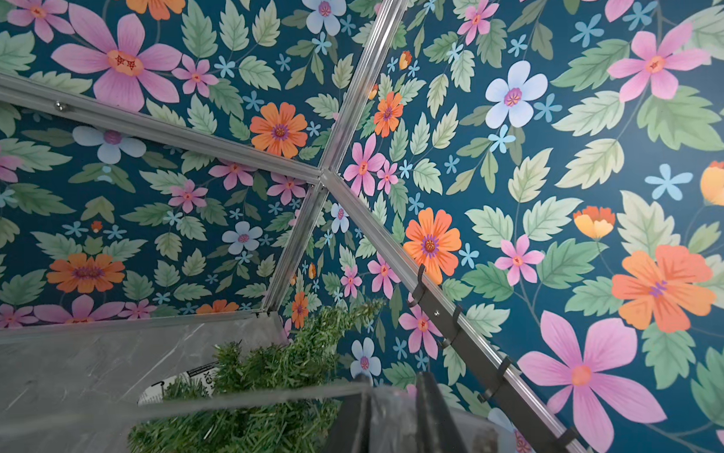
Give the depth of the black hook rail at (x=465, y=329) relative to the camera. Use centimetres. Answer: 39.2 centimetres
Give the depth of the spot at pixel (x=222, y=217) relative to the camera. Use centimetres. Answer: 69.6 centimetres
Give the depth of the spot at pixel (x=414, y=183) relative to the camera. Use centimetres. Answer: 52.2 centimetres
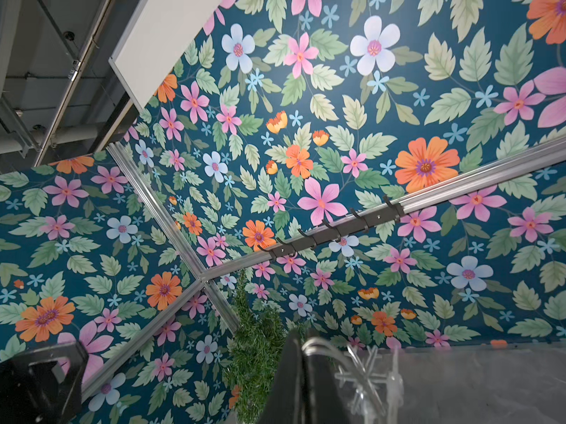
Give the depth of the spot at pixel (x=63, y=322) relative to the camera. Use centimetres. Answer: 66.6 centimetres
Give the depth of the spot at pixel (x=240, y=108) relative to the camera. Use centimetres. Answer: 59.4 centimetres
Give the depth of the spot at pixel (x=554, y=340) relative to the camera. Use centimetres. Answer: 48.6 centimetres
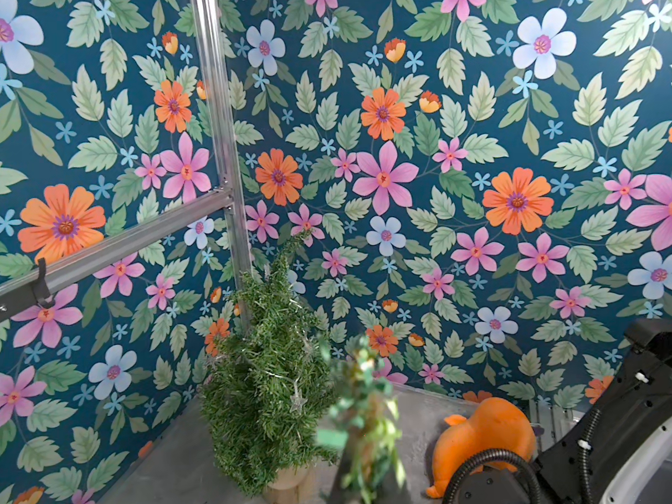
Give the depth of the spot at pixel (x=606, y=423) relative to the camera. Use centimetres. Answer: 38.0 centimetres
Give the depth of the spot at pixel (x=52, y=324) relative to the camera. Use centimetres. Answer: 60.9 centimetres
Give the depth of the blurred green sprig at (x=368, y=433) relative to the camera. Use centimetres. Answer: 8.1 centimetres
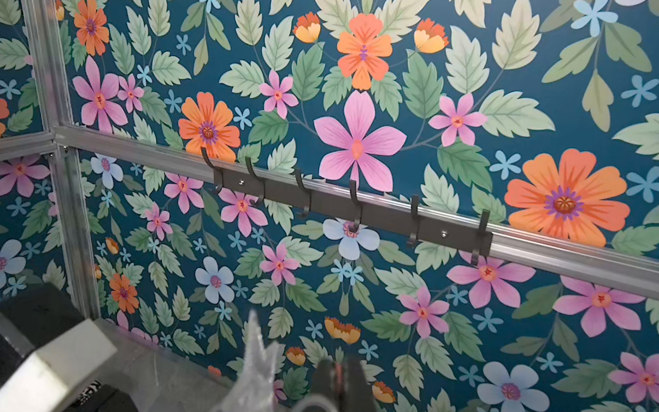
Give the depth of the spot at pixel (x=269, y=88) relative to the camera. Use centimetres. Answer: 50.6 centimetres
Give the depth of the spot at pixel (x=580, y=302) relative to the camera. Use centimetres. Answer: 43.1 centimetres
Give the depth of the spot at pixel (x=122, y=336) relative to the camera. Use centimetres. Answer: 81.1 centimetres
